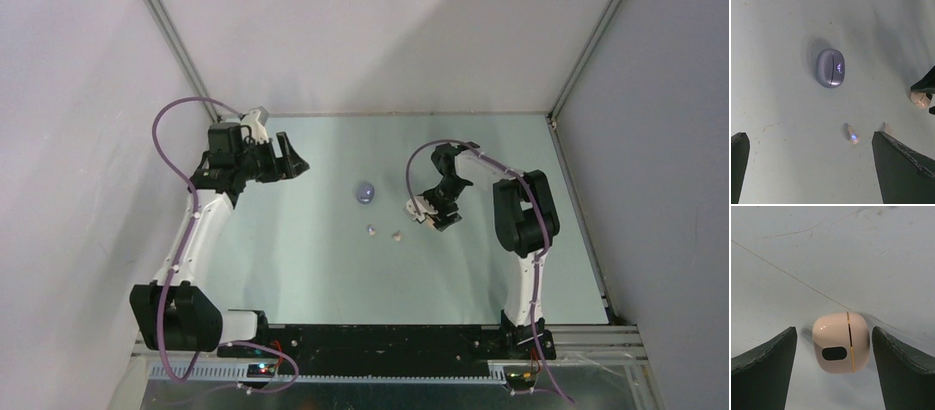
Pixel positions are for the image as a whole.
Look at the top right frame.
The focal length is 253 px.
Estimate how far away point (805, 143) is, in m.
0.393
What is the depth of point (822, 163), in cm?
40.4
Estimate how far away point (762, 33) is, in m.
0.375
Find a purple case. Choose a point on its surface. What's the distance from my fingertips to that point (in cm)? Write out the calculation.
Where the fingertips would meet: pixel (810, 137), depth ≈ 14.9 cm
Purple case: pixel (831, 68), depth ≈ 39.6 cm
Ahead = object depth - fingertip depth = 39.6 - 14.9 = 24.7 cm
Right of the fingertips ≈ 3.0 cm
Down from the fingertips ≈ -7.7 cm
Straight-line distance = √(ahead² + right² + down²) = √(24.7² + 3.0² + (-7.7)²) = 26.0 cm
